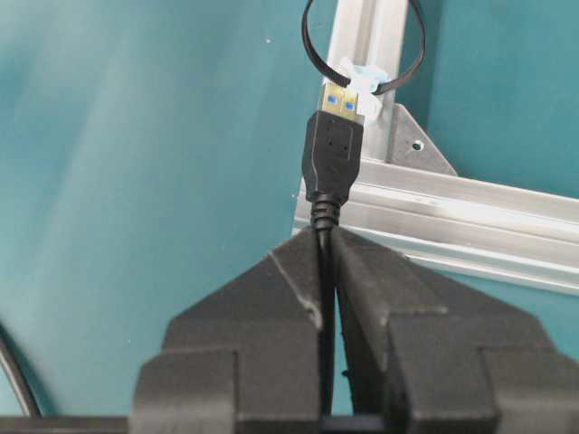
Camera-to-surface at <134, 271> range?

240 mm.

Camera-to-surface at <237, 107> range?

268 mm.

Camera-to-surface at <222, 297> range?

91 mm.

Camera-to-surface at <518, 204> range?

225 mm.

Camera-to-surface at <43, 214> range?

247 mm.

Camera-to-surface at <556, 313> range?

240 mm.

What's the depth to the surface at <559, 259>?

219 mm.

